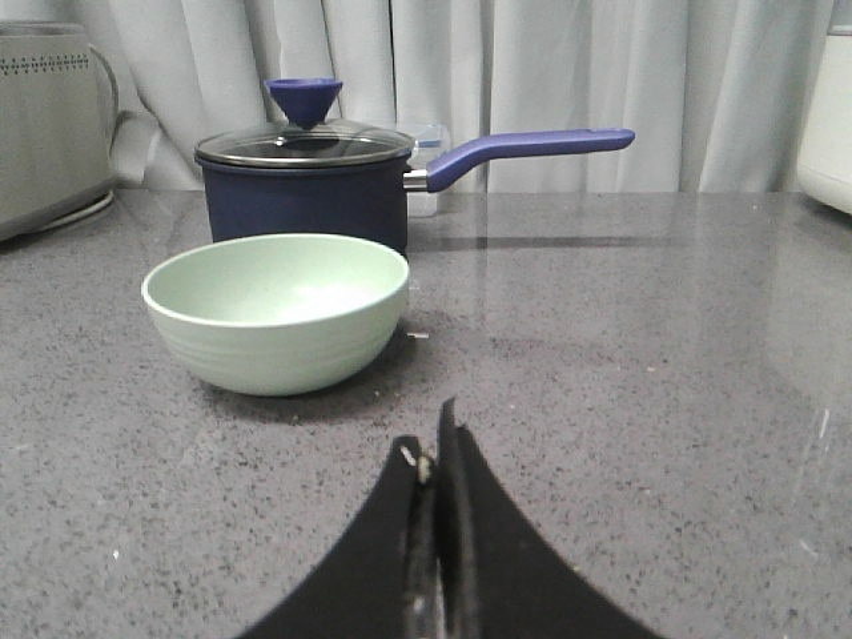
> The green bowl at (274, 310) is to the right of the end effector, true? Return JSON.
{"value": false}
> Report the distance the green bowl lies ahead of the fingertips along the gripper's heading. I need it in millimetres. Return JSON.
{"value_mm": 274}
